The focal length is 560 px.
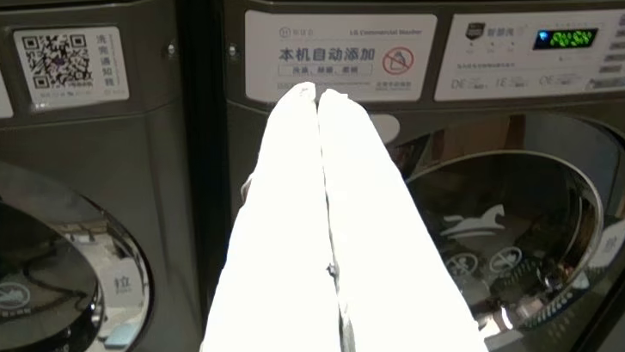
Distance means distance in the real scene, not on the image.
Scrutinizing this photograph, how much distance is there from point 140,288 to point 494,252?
0.526 meters

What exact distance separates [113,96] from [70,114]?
0.051 meters

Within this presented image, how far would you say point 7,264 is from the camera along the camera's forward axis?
72.5cm

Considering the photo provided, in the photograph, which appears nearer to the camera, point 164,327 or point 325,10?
point 325,10

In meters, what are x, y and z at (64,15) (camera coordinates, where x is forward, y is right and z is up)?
(0.504, -0.235, 0.152)

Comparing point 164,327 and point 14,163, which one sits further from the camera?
point 164,327

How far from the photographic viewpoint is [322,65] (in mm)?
586

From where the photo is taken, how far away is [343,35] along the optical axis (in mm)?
564

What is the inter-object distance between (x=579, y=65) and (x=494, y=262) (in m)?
0.362

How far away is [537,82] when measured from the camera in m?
0.643

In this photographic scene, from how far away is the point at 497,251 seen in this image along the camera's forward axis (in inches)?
34.50

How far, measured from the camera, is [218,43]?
0.599 m

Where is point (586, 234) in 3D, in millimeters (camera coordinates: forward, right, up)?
(885, 409, -86)

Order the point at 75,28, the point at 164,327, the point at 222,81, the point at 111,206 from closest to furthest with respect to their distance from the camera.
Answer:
1. the point at 75,28
2. the point at 222,81
3. the point at 111,206
4. the point at 164,327

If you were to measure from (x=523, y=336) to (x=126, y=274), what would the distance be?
2.295 ft

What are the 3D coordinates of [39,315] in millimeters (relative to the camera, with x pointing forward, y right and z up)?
(806, -404, -205)

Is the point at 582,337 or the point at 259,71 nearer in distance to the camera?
the point at 259,71

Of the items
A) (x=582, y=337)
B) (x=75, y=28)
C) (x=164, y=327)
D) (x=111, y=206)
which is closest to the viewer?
(x=75, y=28)

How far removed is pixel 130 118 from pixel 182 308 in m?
0.372

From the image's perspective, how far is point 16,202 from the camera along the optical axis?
65.3 cm

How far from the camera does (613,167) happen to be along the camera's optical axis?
31.01 inches

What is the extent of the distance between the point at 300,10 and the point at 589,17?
30.3 centimetres

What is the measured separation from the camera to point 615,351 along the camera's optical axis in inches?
45.29
